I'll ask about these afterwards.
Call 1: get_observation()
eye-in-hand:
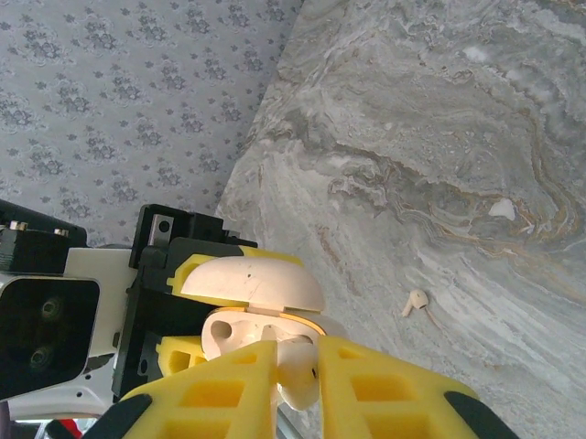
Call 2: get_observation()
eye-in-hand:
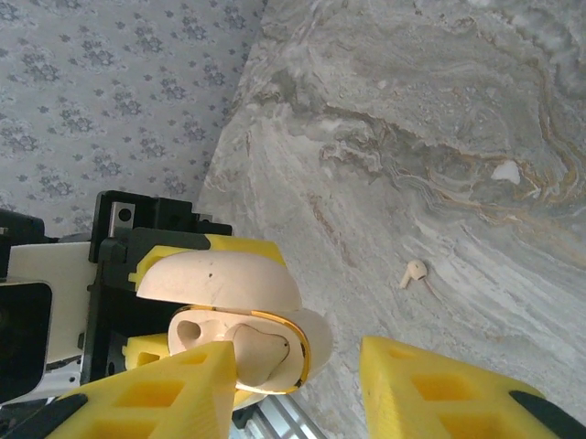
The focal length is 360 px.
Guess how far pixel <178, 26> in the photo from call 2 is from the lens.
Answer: 25.1 inches from the camera.
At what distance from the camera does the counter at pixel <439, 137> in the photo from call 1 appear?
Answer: Depth: 14.7 inches.
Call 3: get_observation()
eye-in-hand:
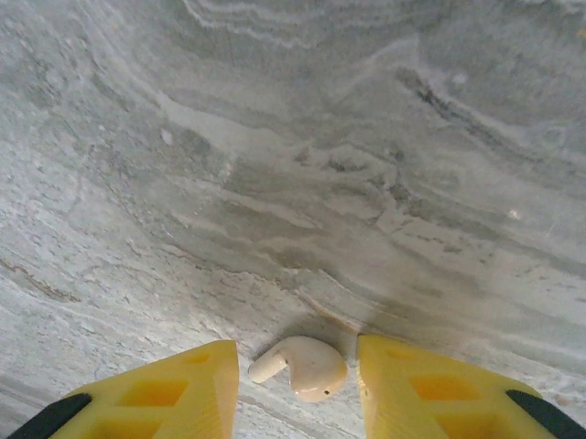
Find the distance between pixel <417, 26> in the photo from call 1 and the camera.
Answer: Estimated at 17.8 inches.
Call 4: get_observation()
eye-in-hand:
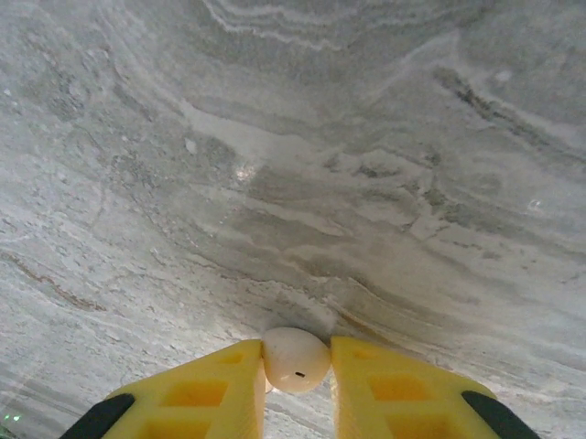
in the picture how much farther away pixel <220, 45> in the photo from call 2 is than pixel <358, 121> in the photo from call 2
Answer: Something like 10.7 inches.
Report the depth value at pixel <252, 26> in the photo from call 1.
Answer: Approximately 28.7 inches.
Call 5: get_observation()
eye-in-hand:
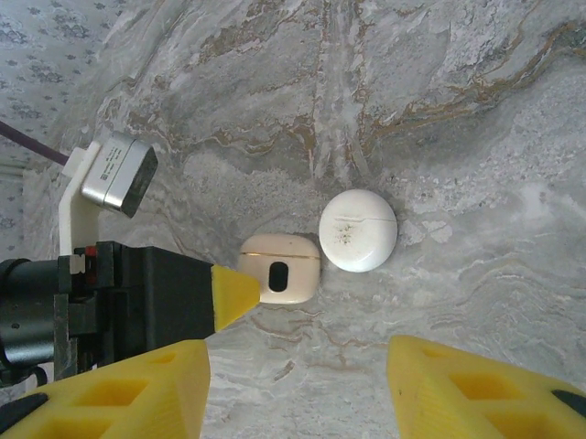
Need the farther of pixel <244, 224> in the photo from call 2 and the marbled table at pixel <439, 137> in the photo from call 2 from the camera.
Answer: Pixel <244, 224> in the photo from call 2 lies farther out.
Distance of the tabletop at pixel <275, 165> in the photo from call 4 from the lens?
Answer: Approximately 2.6 inches.
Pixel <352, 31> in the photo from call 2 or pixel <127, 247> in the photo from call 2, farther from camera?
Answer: Pixel <352, 31> in the photo from call 2 sits farther back.
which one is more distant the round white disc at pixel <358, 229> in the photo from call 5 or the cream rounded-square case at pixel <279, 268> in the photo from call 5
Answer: The cream rounded-square case is further away.
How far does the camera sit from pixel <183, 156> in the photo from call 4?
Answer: Roughly 2.8 inches from the viewpoint.
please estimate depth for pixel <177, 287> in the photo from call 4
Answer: About 3.8 inches from the camera.
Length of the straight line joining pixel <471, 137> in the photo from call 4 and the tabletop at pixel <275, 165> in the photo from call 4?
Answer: Estimated: 1.3 inches.
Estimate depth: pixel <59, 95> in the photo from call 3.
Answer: About 2.8 inches from the camera.
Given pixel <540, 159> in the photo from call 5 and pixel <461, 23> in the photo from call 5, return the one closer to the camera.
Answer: The nearer one is pixel <540, 159> in the photo from call 5.
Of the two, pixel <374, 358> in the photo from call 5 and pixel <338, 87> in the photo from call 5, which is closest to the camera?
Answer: Looks like pixel <374, 358> in the photo from call 5.
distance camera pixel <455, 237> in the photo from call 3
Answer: Looks like 2.7 inches.
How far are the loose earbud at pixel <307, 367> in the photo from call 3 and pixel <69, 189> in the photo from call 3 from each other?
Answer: That's roughly 2.9 inches.
